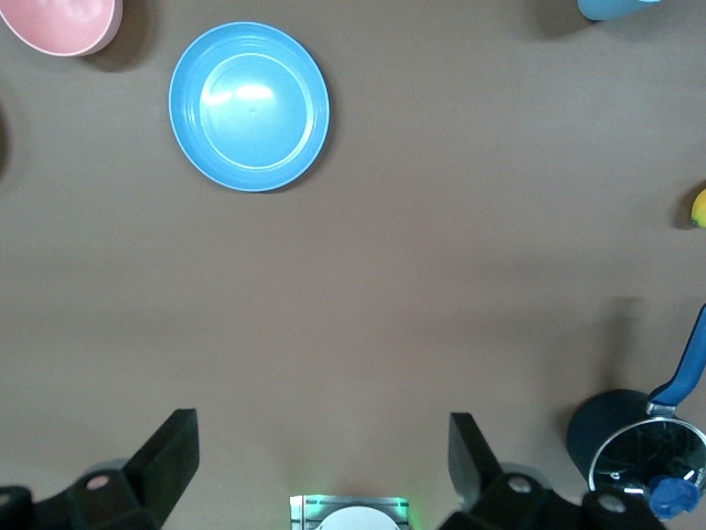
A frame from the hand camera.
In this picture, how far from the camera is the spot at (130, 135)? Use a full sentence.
The spot at (130, 135) sits 0.559 m from the camera.

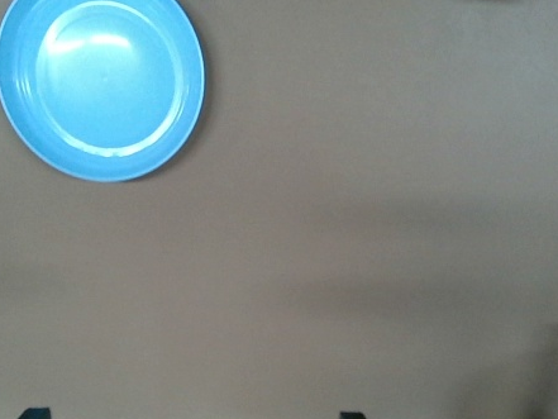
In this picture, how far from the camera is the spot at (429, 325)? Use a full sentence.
The spot at (429, 325) sits 0.576 m from the camera.

